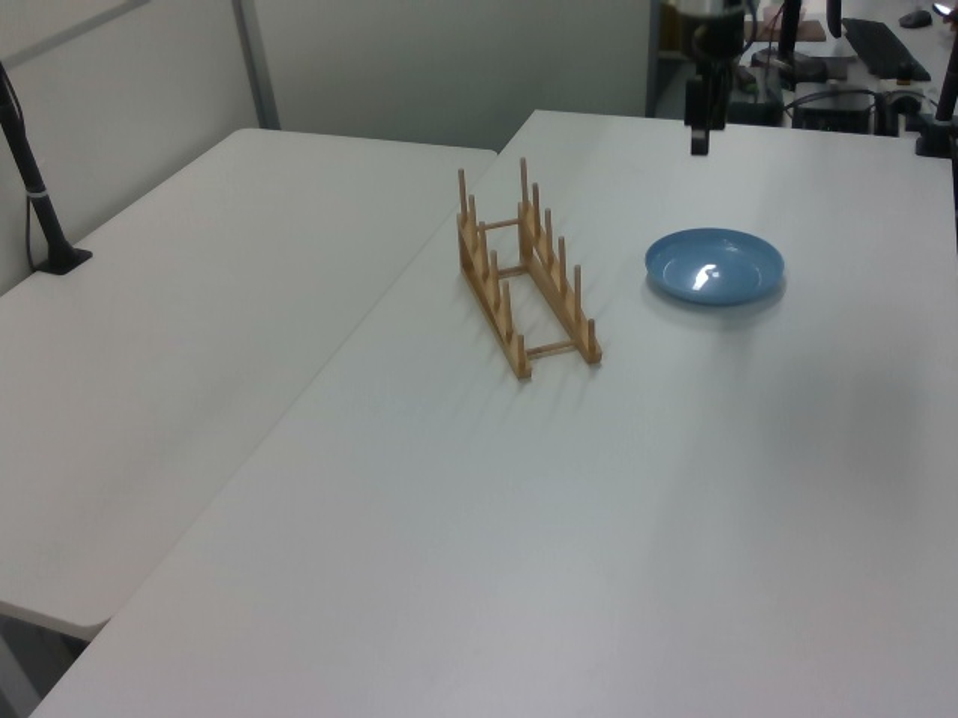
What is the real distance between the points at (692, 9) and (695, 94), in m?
0.098
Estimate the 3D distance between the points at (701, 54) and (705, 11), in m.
0.053
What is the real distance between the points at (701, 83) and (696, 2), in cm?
9.2
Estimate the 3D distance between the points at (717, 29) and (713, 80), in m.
0.061
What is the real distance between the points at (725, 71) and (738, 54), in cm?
4.0
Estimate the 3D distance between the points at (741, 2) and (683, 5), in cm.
6.7
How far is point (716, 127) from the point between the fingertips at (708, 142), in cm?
4.5
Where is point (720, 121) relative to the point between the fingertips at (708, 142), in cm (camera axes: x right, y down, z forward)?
2.2, -3.4, 2.3
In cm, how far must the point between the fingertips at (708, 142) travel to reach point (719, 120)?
4.7
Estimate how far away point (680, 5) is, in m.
1.099
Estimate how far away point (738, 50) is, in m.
1.113
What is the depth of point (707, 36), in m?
1.097
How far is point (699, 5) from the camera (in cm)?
107.5
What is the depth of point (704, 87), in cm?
109.9
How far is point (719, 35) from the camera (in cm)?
109.3
